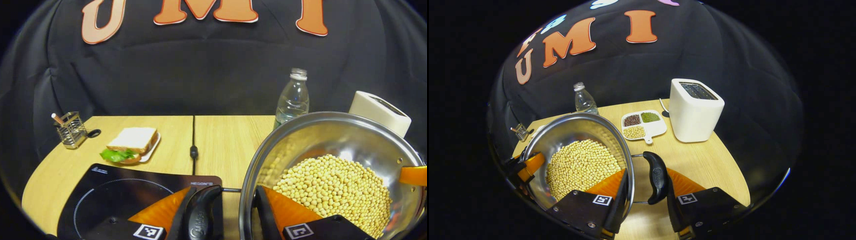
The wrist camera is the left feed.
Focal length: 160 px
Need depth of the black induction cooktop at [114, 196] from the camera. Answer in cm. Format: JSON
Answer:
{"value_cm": 18.4}
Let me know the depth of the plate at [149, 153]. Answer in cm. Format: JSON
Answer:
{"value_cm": 33.7}
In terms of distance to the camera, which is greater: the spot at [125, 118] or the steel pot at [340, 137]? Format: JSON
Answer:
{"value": "spot at [125, 118]"}
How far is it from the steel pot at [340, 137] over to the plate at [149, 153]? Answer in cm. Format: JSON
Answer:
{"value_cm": 38.6}
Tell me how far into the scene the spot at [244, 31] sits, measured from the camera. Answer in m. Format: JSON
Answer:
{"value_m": 0.397}
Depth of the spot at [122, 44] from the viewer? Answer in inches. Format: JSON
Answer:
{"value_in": 16.8}
